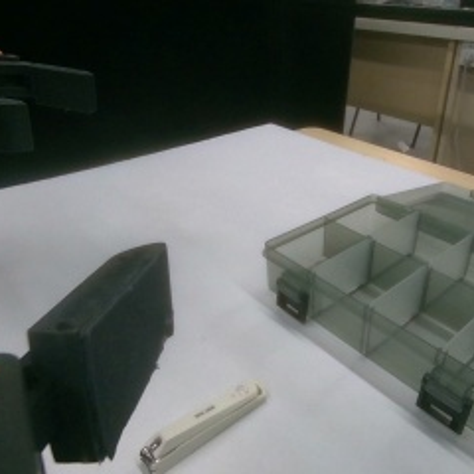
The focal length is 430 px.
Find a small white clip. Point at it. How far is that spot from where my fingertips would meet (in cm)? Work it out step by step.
Where the fingertips would meet: pixel (329, 262), depth: about 11.2 cm
Small white clip: pixel (196, 429), depth: about 21.8 cm
Ahead = object depth - fingertip depth = 21.8 - 11.2 = 10.6 cm
Right of the fingertips: about -5.9 cm
Down from the fingertips: about 9.2 cm
Distance = sqrt(ahead^2 + right^2 + down^2) = sqrt(10.6^2 + (-5.9)^2 + 9.2^2) = 15.2 cm
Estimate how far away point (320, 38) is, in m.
1.220
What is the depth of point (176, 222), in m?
0.420
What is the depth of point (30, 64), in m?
0.262
